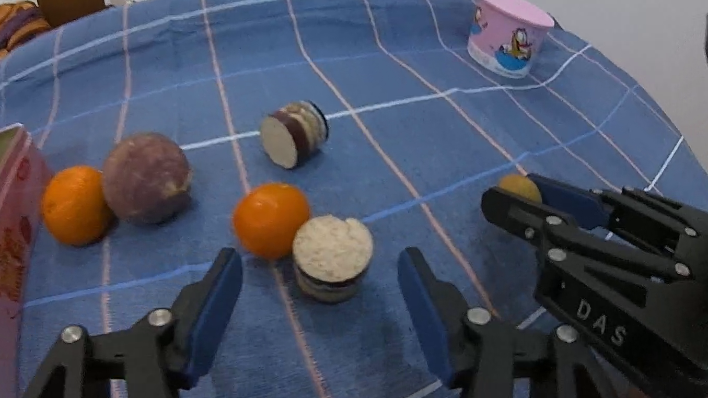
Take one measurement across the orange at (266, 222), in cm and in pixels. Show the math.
Actual span ≈ 3.5 cm
Edge pixels: (250, 253), (287, 184)
Span in pixels = √((287 - 250)² + (253 - 184)²) = 78 px
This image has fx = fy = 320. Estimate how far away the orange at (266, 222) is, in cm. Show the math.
Depth = focal length × actual span / span in pixels = 320 × 3.5 / 78 = 14.4 cm
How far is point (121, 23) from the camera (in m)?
0.261
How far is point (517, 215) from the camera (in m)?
0.121
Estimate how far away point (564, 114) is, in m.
0.265
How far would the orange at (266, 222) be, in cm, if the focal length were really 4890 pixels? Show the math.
Depth = focal length × actual span / span in pixels = 4890 × 3.5 / 78 = 219.4 cm
